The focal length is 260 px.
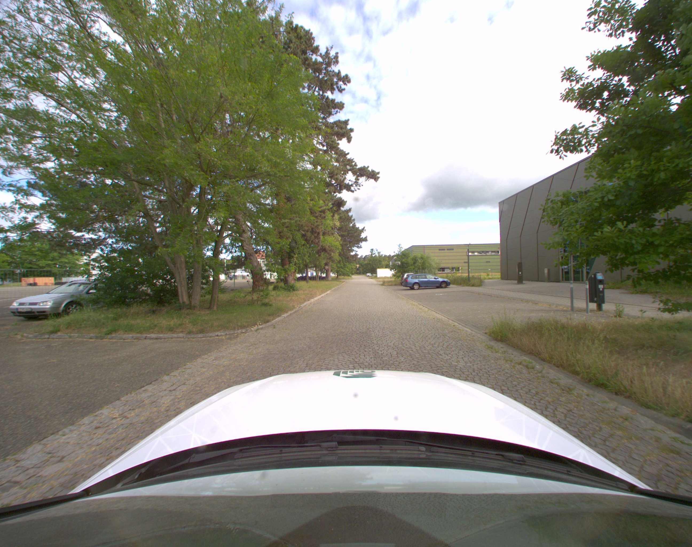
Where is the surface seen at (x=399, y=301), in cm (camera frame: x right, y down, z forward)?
(275, 163, 1469)

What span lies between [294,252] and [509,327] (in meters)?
15.7

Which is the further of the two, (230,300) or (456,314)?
(230,300)

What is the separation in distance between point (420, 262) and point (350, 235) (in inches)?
1452

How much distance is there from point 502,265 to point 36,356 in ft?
124

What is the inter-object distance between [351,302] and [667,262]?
36.6 ft

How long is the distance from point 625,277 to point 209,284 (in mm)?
12920

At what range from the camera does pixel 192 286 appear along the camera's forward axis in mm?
9779

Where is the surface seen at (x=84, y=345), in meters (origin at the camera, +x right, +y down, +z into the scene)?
(-6.45, 1.76, 6.28)

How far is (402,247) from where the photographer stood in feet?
115

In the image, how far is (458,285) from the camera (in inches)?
1063

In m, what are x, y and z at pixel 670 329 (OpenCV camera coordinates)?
(7.15, 1.27, 5.79)

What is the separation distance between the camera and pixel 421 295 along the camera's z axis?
18484mm

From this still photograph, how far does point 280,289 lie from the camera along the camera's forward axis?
1839 centimetres

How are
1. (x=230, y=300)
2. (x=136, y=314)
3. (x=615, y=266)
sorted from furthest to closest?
1. (x=230, y=300)
2. (x=136, y=314)
3. (x=615, y=266)

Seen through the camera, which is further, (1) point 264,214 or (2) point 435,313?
(2) point 435,313

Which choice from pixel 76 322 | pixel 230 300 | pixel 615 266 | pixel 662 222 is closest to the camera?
pixel 662 222

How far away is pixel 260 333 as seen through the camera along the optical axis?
24.2ft

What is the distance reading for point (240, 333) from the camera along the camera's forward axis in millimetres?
7356

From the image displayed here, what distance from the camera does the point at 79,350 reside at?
18.9 feet

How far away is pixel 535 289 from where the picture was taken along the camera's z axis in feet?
59.7

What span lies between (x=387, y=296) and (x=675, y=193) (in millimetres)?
13312
